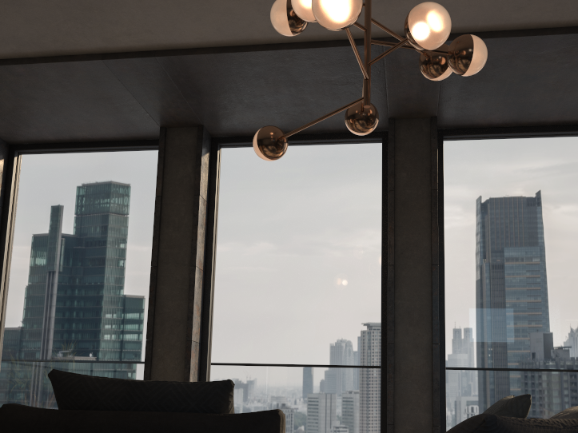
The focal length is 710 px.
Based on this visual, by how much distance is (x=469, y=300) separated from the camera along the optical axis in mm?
5530

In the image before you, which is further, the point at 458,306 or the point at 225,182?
the point at 225,182

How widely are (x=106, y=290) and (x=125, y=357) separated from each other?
61 centimetres

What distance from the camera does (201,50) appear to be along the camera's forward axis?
484 centimetres

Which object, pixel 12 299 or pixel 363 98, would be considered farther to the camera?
pixel 12 299

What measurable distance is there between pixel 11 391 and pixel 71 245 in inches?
53.1

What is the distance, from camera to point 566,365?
5.28 metres

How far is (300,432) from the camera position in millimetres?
5465

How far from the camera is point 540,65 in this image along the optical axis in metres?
4.83

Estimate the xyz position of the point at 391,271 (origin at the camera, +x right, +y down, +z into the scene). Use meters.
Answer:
(0.78, 0.42, 5.40)

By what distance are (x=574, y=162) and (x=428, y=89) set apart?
143cm

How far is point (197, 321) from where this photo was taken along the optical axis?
18.6ft

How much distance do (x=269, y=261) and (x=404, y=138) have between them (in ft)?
4.86

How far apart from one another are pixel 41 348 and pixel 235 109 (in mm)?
2632

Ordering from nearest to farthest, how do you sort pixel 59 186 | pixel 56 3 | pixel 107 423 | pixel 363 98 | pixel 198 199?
pixel 107 423 → pixel 363 98 → pixel 56 3 → pixel 198 199 → pixel 59 186

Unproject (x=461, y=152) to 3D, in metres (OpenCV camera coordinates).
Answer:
(1.42, -0.52, 5.87)

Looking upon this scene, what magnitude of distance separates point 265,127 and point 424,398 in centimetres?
250

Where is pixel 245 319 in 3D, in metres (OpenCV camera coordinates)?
(-0.36, 0.85, 5.79)

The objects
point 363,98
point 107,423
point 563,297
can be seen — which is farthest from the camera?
point 563,297

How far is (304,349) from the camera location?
5.64 m

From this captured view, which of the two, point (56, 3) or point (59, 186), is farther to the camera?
point (59, 186)

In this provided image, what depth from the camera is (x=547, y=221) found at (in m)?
5.60

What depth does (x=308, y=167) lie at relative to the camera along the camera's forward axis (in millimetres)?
6054
